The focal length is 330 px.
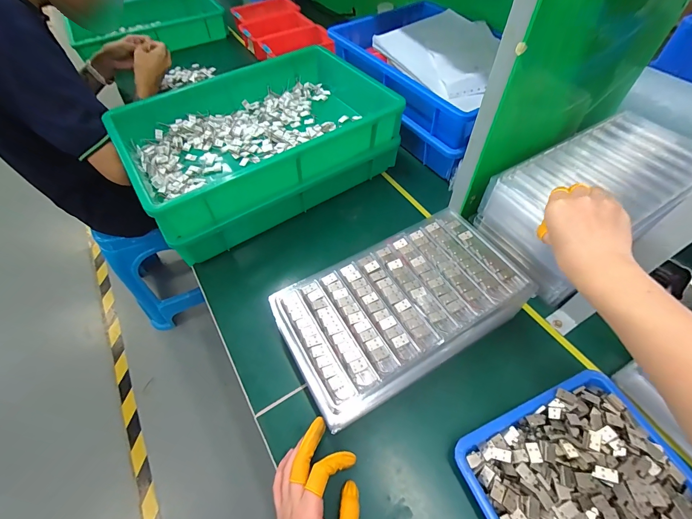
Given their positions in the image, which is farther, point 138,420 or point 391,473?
point 138,420

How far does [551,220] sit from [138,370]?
1.384m

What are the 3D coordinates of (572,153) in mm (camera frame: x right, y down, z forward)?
(332, -156, 480)

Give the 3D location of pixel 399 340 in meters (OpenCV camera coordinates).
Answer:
(0.061, 0.093, 0.377)

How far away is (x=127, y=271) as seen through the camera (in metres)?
1.065

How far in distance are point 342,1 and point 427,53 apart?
100.6 centimetres

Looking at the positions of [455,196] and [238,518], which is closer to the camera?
[455,196]

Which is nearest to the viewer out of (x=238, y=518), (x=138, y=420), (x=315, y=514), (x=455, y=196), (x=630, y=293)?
(x=630, y=293)

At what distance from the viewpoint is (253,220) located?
53.2cm

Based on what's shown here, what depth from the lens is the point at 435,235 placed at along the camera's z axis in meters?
0.462

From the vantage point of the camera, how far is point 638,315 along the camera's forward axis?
0.852ft

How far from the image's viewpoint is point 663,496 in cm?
32.2

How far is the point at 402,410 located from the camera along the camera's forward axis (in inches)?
16.07

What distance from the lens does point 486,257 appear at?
0.437 metres

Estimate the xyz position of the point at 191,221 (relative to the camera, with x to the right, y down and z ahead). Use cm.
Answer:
(-22.0, -5.4, 46.7)

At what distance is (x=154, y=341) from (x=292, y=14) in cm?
124.7

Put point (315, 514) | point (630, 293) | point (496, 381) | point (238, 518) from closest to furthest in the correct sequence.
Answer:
point (630, 293)
point (315, 514)
point (496, 381)
point (238, 518)

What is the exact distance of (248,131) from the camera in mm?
618

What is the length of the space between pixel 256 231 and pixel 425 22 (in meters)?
0.587

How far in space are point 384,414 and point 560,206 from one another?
1.008ft

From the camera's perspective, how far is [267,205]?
20.71 inches

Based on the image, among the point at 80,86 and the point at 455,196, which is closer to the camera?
the point at 455,196

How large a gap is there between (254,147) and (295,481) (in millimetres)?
518
